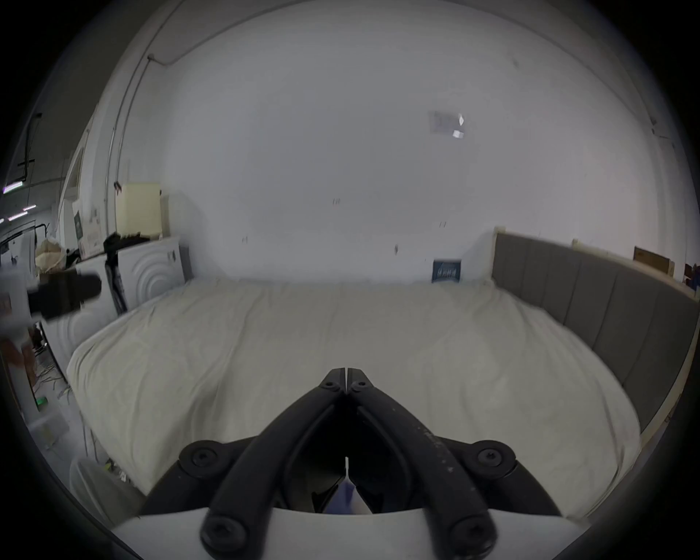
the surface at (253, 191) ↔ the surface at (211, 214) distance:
40.3 cm
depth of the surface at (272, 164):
108.7 cm
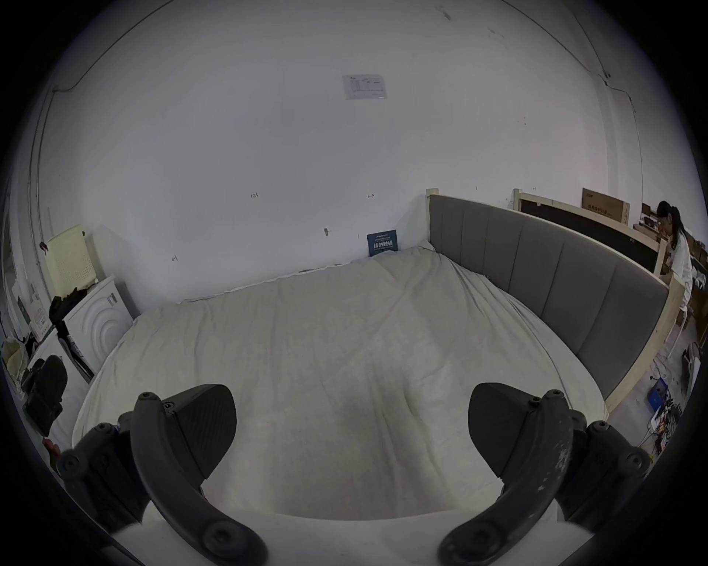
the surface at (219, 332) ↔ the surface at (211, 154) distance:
89.7 cm
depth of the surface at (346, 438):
34.4 cm
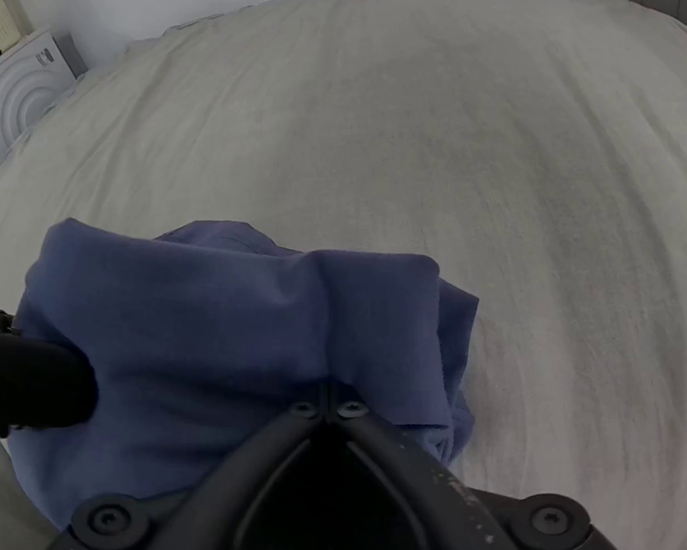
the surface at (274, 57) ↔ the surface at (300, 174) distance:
24.5 cm
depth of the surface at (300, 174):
20.8 cm
